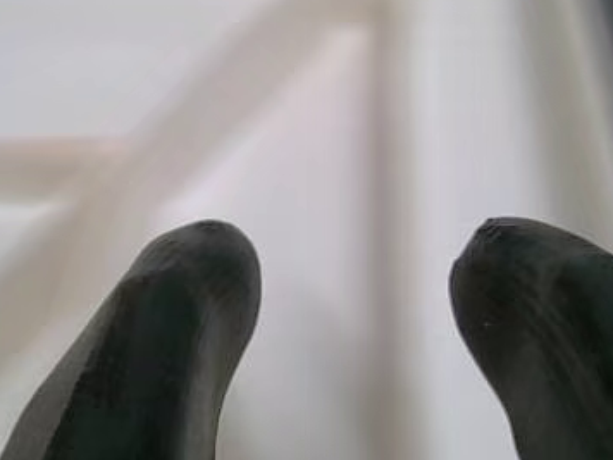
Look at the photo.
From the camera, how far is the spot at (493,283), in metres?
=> Approximately 0.090 metres.
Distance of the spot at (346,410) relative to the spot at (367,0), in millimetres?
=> The distance is about 130 millimetres.
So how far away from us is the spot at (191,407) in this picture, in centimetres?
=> I'd say 6.7 centimetres.
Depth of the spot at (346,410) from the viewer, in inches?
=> 5.6 inches or so.
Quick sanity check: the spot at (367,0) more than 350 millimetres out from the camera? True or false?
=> False.
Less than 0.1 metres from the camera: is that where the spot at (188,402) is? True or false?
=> True.
